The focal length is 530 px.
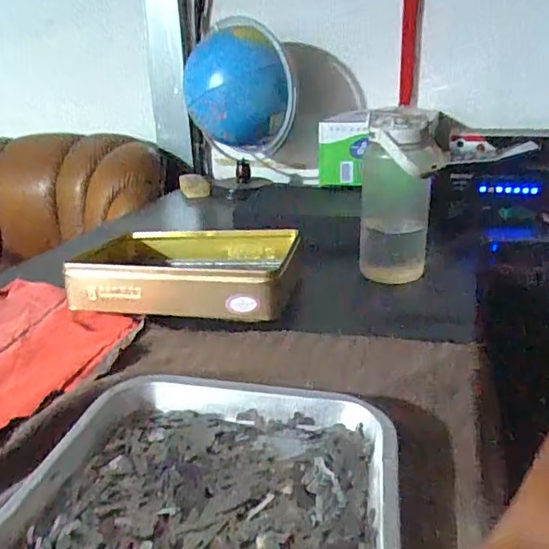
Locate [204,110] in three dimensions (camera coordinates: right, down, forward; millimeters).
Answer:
(-188, -441, 1411)

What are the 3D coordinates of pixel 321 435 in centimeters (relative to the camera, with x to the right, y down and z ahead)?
(4.1, 14.2, 46.3)

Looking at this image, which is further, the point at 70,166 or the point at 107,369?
the point at 70,166

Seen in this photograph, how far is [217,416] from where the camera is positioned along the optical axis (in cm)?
48.9

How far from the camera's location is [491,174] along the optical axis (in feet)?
3.245

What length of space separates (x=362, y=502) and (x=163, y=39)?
4.057 ft

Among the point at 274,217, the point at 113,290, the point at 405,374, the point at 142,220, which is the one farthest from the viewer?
the point at 142,220

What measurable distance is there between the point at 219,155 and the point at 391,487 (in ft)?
4.187

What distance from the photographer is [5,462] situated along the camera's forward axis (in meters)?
0.418

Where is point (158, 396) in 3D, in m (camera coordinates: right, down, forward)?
(-0.111, 0.116, 0.500)

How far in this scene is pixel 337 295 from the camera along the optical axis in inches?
32.20

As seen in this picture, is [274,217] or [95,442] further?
[274,217]

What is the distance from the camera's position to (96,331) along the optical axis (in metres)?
0.670

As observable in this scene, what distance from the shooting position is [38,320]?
70.4 centimetres

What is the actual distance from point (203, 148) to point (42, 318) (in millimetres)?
915

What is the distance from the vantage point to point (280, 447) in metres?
0.453

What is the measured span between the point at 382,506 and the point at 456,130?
3.546 ft

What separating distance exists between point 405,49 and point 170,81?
60.2 cm

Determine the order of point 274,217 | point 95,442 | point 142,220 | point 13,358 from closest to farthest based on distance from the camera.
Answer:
1. point 95,442
2. point 13,358
3. point 274,217
4. point 142,220

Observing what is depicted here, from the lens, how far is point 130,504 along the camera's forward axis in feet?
1.274

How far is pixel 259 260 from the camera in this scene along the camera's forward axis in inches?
32.44

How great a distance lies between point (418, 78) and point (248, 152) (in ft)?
1.702

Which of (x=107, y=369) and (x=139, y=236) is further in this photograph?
(x=139, y=236)
